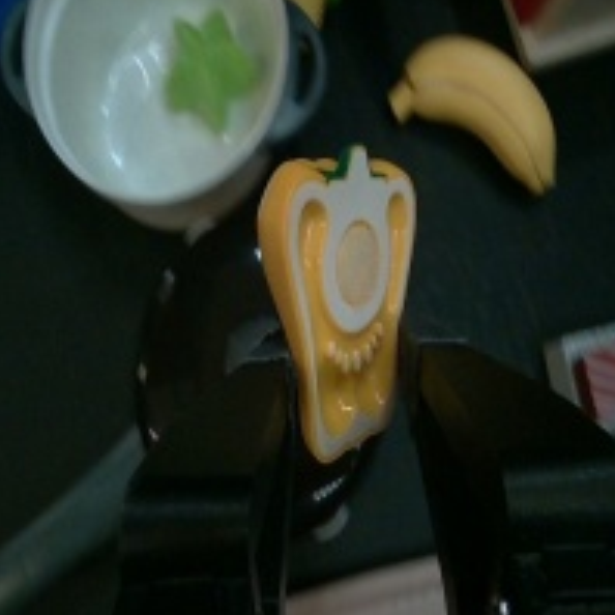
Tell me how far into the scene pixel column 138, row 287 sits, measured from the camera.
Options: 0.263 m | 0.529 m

0.263 m

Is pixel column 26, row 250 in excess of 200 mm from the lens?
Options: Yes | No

Yes

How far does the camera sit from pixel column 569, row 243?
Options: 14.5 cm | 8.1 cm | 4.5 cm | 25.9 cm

25.9 cm

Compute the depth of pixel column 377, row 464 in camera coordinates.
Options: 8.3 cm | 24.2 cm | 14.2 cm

24.2 cm

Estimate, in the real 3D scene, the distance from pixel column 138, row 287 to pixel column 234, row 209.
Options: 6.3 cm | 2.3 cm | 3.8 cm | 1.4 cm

6.3 cm

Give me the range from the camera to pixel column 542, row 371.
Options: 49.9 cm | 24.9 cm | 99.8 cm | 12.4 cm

24.9 cm

